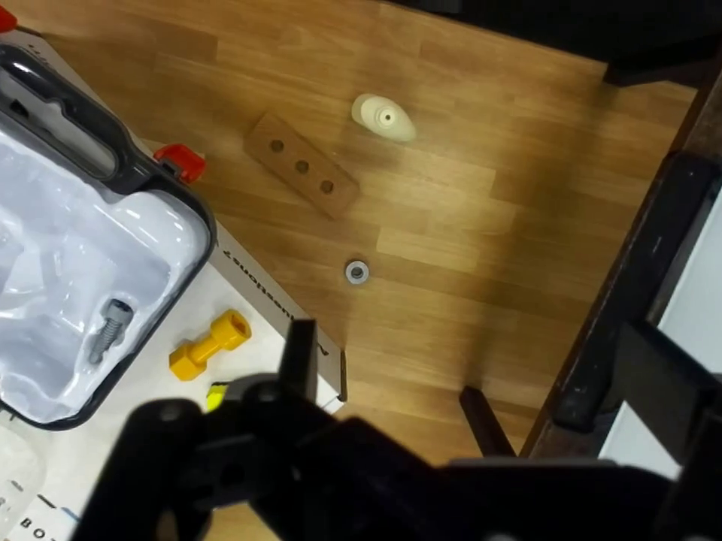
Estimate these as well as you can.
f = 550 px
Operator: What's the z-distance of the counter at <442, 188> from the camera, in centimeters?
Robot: 55.1 cm
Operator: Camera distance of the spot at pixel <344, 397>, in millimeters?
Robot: 486 mm
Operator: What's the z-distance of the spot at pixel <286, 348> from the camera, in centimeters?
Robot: 13.9 cm
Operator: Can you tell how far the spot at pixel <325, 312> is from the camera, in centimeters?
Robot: 58.1 cm
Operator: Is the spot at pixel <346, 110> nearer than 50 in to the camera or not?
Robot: Yep
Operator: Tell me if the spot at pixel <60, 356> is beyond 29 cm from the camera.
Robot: Yep
